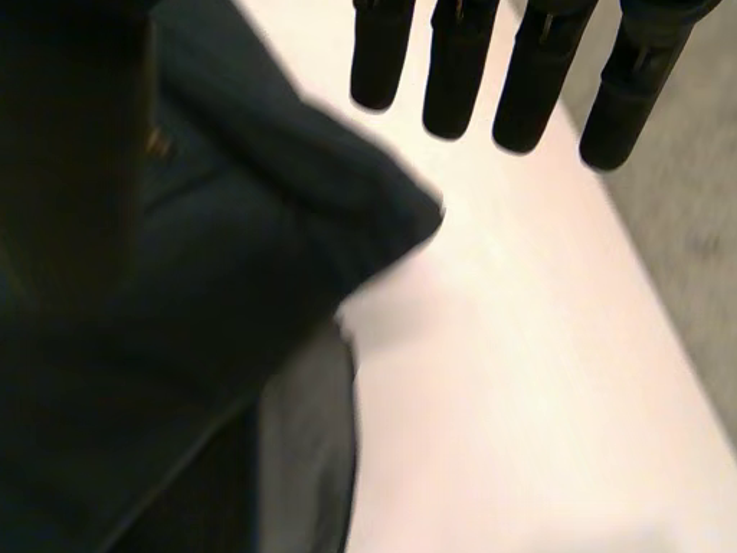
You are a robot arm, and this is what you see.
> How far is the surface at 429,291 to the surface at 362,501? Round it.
0.15 metres
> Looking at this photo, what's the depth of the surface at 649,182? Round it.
0.66 metres
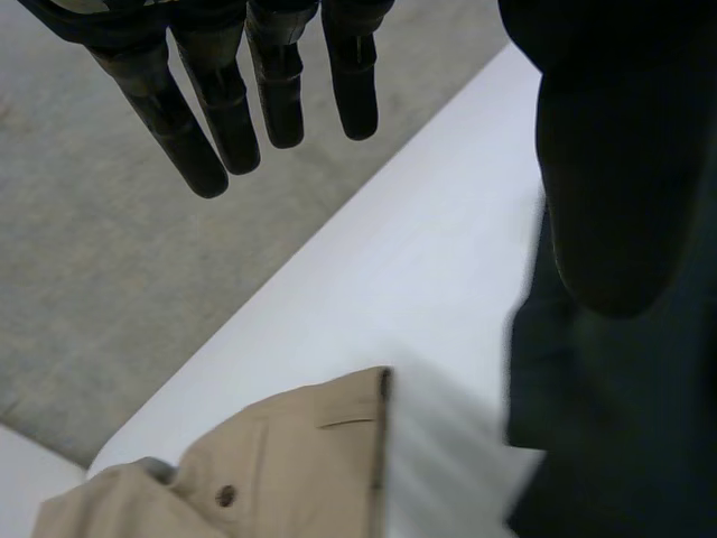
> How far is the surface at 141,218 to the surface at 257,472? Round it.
0.44 metres
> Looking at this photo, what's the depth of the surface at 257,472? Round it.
0.34 metres
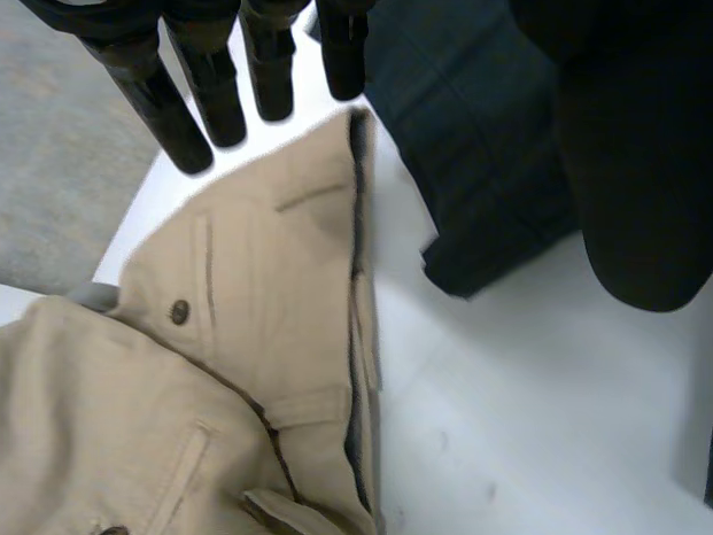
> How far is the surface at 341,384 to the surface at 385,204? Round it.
0.09 metres
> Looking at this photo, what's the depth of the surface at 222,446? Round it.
0.19 metres
